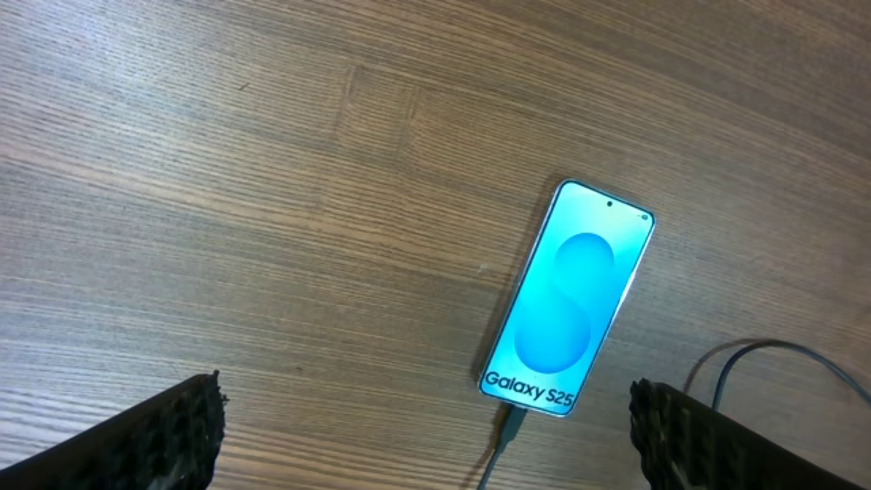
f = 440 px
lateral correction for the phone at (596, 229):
right
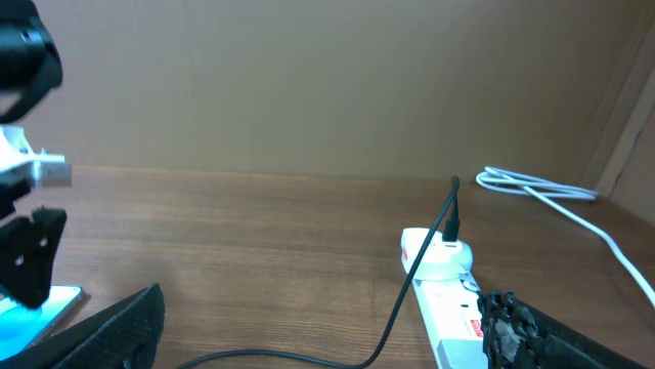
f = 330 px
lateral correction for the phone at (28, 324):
left
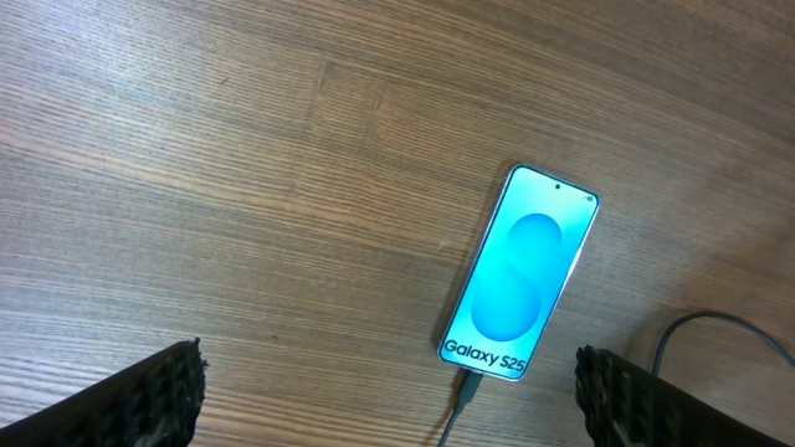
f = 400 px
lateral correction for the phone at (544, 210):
right
